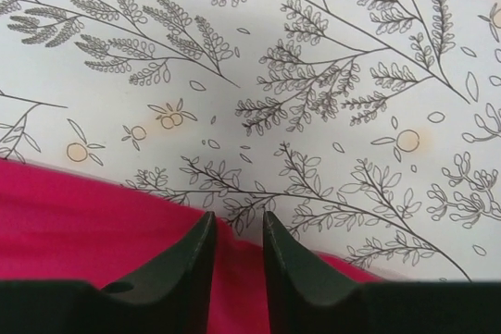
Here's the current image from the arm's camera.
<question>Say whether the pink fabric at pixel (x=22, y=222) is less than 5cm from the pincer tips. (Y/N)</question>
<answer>N.</answer>
